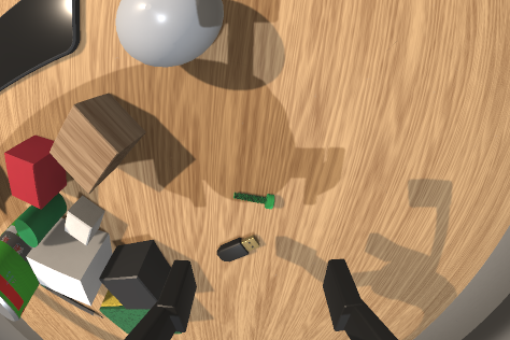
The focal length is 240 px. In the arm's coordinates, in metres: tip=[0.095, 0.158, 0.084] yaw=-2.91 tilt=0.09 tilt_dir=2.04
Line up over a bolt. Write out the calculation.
Bolt: pixel (257, 199)
Spot straight below the gripper: (257, 205)
Gap right in the image ≈ 0.000 m
Gap up in the image ≈ 0.010 m
Image right, in the arm's axes = (cos(yaw), sin(yaw)) = (cos(-2.91), sin(-2.91)) = (-0.973, -0.230)
Image up, in the arm's axes = (-sin(yaw), cos(yaw)) = (0.230, -0.973)
Move = gap right × image right + gap up × image up = 0.000 × (-0.973, -0.230) + 0.010 × (0.230, -0.973) = (0.002, -0.010) m
Goal = tip + move = (0.095, 0.158) + (0.002, -0.010) = (0.097, 0.148) m
Length of the move = √(0.002² + (-0.010)²) = 0.010 m
Already lined up (within 0.02 m)? 0.010 < 0.02, so yes
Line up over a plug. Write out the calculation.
Plug: pixel (237, 249)
Spot straight below the gripper: (257, 205)
Gap right in the image ≈ -0.018 m
Gap up in the image ≈ -0.038 m
Image right, in the arm's axes = (cos(yaw), sin(yaw)) = (cos(-2.91), sin(-2.91)) = (-0.973, -0.230)
Image up, in the arm's axes = (-sin(yaw), cos(yaw)) = (0.230, -0.973)
Move = gap right × image right + gap up × image up = -0.018 × (-0.973, -0.230) + (-0.038) × (0.230, -0.973) = (0.009, 0.041) m
Goal = tip + move = (0.095, 0.158) + (0.009, 0.041) = (0.104, 0.199) m
Length of the move = √(0.009² + 0.041²) = 0.042 m
Already lined up (within 0.02 m)? 0.042 ≥ 0.02, so no
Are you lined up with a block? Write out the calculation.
Block: pixel (95, 140)
Spot straight below the gripper: (257, 205)
Gap right in the image ≈ -0.093 m
Gap up in the image ≈ 0.075 m
Image right, in the arm's axes = (cos(yaw), sin(yaw)) = (cos(-2.91), sin(-2.91)) = (-0.973, -0.230)
Image up, in the arm's axes = (-sin(yaw), cos(yaw)) = (0.230, -0.973)
Move = gap right × image right + gap up × image up = -0.093 × (-0.973, -0.230) + 0.075 × (0.230, -0.973) = (0.108, -0.052) m
Goal = tip + move = (0.095, 0.158) + (0.108, -0.052) = (0.203, 0.106) m
Length of the move = √(0.108² + (-0.052)²) = 0.120 m
Lined up (within 0.02 m)? 0.120 ≥ 0.02, so no
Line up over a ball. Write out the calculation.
Ball: pixel (169, 17)
Spot straight below the gripper: (257, 205)
Gap right in the image ≈ -0.036 m
Gap up in the image ≈ 0.130 m
Image right, in the arm's axes = (cos(yaw), sin(yaw)) = (cos(-2.91), sin(-2.91)) = (-0.973, -0.230)
Image up, in the arm's axes = (-sin(yaw), cos(yaw)) = (0.230, -0.973)
Move = gap right × image right + gap up × image up = -0.036 × (-0.973, -0.230) + 0.130 × (0.230, -0.973) = (0.065, -0.118) m
Goal = tip + move = (0.095, 0.158) + (0.065, -0.118) = (0.160, 0.040) m
Length of the move = √(0.065² + (-0.118)²) = 0.135 m
Already lined up (within 0.02 m)? 0.135 ≥ 0.02, so no
